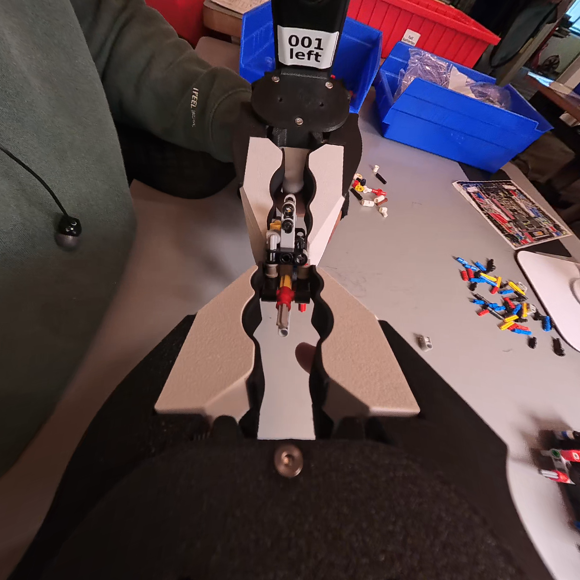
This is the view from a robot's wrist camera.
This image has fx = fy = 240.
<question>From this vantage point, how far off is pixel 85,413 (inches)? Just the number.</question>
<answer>6.4</answer>
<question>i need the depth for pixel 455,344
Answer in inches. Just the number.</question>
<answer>10.5</answer>
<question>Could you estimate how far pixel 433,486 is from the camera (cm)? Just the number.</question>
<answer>4.6</answer>
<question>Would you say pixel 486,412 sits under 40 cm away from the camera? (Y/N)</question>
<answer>Y</answer>
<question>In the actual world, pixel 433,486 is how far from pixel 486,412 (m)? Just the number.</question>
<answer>0.260</answer>
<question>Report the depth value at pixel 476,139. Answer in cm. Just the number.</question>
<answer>47.1</answer>
